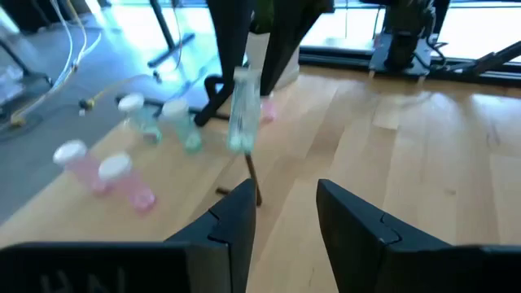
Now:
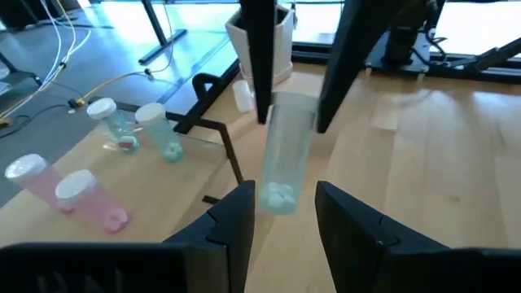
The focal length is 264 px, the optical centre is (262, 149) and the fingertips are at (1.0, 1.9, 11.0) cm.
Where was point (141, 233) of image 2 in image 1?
[165, 214]
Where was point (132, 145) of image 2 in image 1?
[156, 137]
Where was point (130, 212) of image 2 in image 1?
[157, 195]
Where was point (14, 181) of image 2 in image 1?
[62, 162]
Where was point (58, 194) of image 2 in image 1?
[102, 172]
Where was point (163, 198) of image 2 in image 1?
[184, 183]
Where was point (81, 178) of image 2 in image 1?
[119, 161]
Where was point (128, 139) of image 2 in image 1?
[152, 132]
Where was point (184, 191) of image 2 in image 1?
[202, 179]
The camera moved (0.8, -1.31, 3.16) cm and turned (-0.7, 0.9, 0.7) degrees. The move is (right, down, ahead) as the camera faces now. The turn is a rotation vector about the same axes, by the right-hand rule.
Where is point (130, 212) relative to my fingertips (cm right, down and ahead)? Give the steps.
Match in image 1: (157, 195)
Lens distortion: small
Without the rotation = (157, 195) rotated by (0.7, -0.9, -0.7) degrees = (153, 193)
Shift in x = 153 - 130 = 23 px
Pixels from centre = 153 - 262 = -109 px
Depth = (focal length * move right - pixels from centre * move ahead) / shift = (264 * 0.8 - (-109) * 3.16) / 23 = (211.2 - (-344.44)) / 23 = 555.64 / 23 = 24.2 cm
Right of the camera ~ -12.3 cm
Down from the camera ~ 5.8 cm
Offset = (right, down, depth) - fingertips = (-12.3, 5.8, 24.2) - (1.0, 1.9, 11.0) = (-13.3, 3.9, 13.2) cm
If I closed now, would that point be between the fingertips? no
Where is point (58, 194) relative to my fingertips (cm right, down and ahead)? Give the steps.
Match in image 1: (102, 172)
Lens distortion: small
Without the rotation = (102, 172) rotated by (0.7, -0.9, -0.7) degrees = (97, 171)
Shift in x = 97 - 58 = 39 px
Pixels from centre = 97 - 262 = -165 px
Depth = (focal length * move right - pixels from centre * move ahead) / shift = (264 * 0.8 - (-165) * 3.16) / 39 = (211.2 - (-521.4)) / 39 = 732.6 / 39 = 18.8 cm
Right of the camera ~ -14.8 cm
Down from the camera ~ 3.2 cm
Offset = (right, down, depth) - fingertips = (-14.8, 3.2, 18.8) - (1.0, 1.9, 11.0) = (-15.8, 1.3, 7.8) cm
If I closed now, would that point be between the fingertips? no
